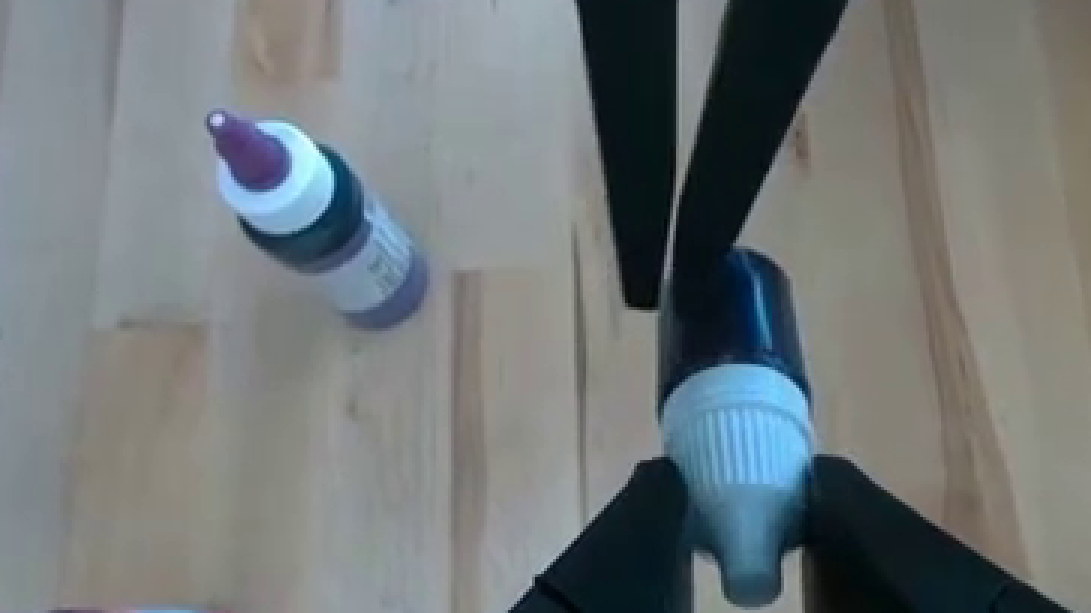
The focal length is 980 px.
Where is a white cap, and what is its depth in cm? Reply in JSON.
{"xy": [740, 431], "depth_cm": 10.4}
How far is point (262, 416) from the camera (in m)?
0.337
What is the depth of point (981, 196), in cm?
34.8
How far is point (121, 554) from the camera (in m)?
0.326
